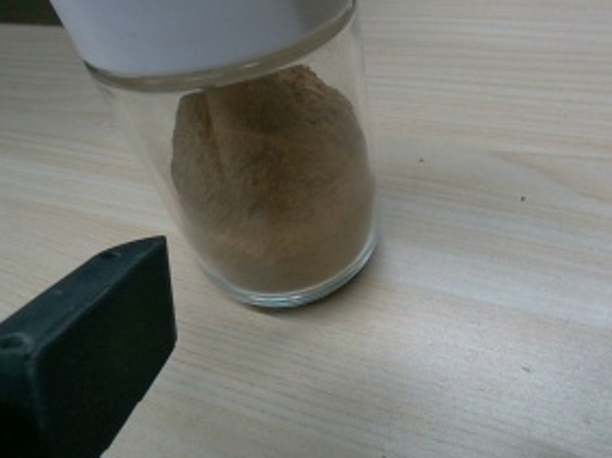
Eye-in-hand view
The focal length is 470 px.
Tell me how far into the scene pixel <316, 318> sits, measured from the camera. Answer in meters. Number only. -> 0.183
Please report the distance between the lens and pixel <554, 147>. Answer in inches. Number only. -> 8.8
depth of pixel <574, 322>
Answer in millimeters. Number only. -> 159
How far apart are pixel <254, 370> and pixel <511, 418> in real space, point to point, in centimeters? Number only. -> 8.9
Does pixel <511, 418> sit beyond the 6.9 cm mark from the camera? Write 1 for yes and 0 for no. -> 1
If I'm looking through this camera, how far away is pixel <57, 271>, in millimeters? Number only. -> 225
